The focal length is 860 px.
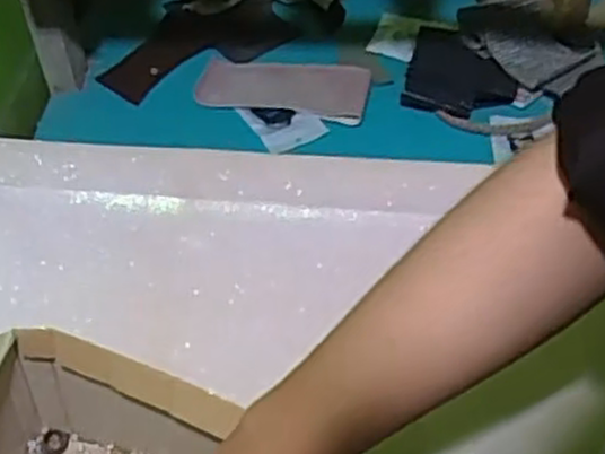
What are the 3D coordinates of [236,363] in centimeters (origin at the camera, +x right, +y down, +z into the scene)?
(-4.6, 9.3, 59.4)

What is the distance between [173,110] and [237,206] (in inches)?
11.92

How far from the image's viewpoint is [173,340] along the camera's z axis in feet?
1.970

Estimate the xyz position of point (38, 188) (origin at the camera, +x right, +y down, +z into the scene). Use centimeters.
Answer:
(-21.0, -3.1, 66.8)

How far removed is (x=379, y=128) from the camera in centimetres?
90.0

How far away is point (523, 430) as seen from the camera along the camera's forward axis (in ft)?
1.850

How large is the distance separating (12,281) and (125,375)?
0.197 meters

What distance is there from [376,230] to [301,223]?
0.056 m

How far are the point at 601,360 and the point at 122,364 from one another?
30.6 cm

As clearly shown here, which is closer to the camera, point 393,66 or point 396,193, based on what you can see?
point 396,193

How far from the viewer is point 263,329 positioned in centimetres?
60.8

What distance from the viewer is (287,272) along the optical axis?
0.631m

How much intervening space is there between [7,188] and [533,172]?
1.438 feet

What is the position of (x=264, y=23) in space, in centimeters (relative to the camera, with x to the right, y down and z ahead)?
(-4.6, -24.7, 102.5)

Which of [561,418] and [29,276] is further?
[29,276]

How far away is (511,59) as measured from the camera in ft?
3.074

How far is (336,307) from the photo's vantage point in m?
0.618

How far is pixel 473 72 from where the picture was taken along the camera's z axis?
3.011 ft

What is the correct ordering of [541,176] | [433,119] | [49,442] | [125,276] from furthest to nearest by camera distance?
1. [433,119]
2. [125,276]
3. [49,442]
4. [541,176]

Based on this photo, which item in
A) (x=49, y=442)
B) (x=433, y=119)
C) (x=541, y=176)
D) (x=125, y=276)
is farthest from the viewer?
(x=433, y=119)

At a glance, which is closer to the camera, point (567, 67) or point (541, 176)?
point (541, 176)

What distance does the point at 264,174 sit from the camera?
2.229 ft

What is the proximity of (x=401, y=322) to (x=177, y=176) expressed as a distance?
1.061ft
